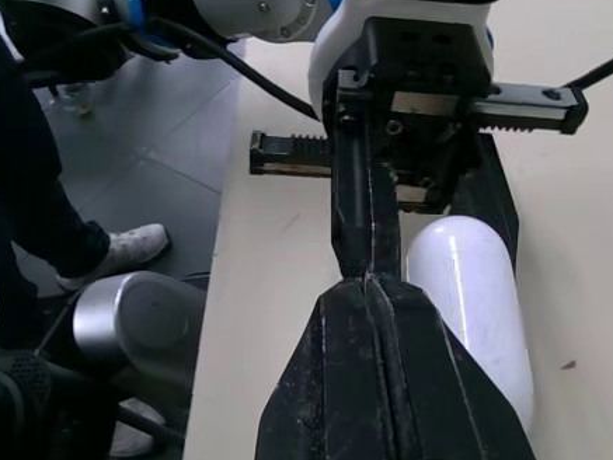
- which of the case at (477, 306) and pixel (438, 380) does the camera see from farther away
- That's the case at (477, 306).
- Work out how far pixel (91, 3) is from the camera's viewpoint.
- The camera is 28.4cm from pixel (91, 3).
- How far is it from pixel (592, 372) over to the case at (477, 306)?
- 14.7cm
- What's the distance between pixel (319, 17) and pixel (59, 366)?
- Approximately 31.1cm.
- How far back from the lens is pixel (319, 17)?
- Roughly 26.0cm.
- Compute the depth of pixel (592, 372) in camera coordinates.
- Roughly 22.7cm from the viewpoint.
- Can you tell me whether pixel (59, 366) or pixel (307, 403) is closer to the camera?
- Pixel (307, 403) is nearer.
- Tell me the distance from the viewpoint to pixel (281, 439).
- The depth is 6.2cm.
